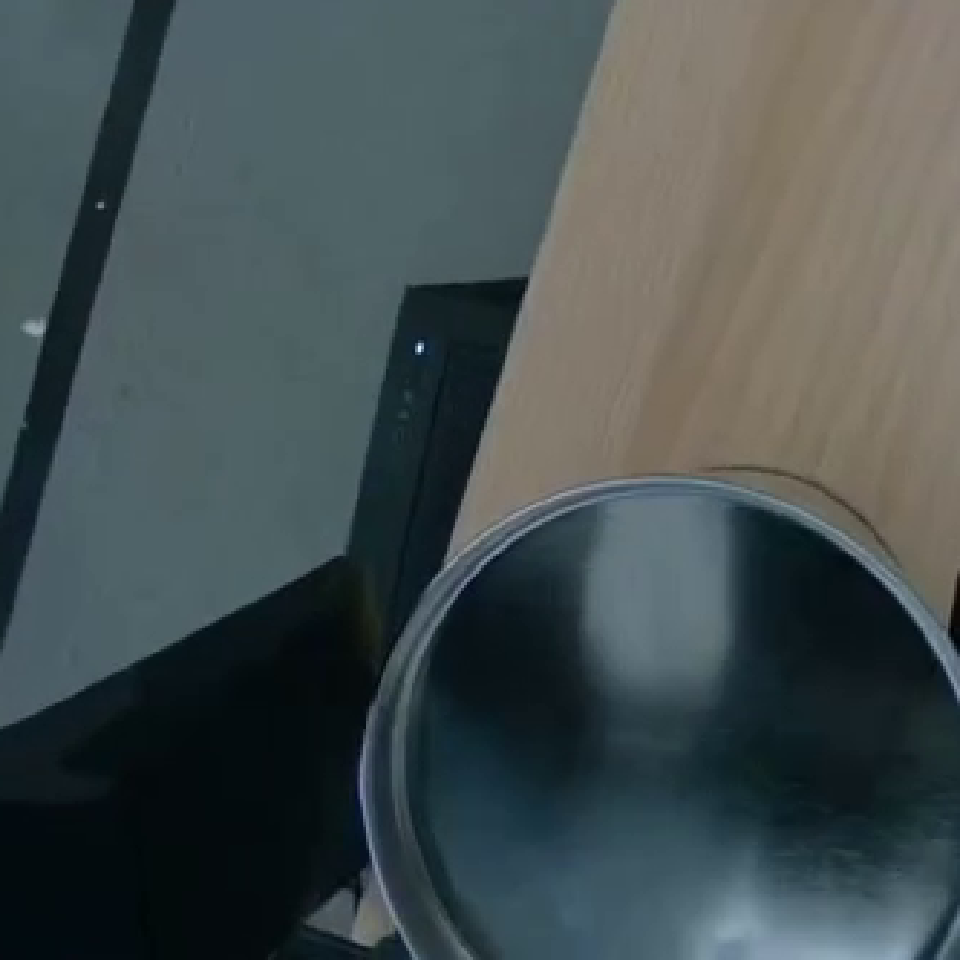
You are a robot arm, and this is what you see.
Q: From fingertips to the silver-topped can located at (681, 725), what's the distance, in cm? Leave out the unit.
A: 1.6
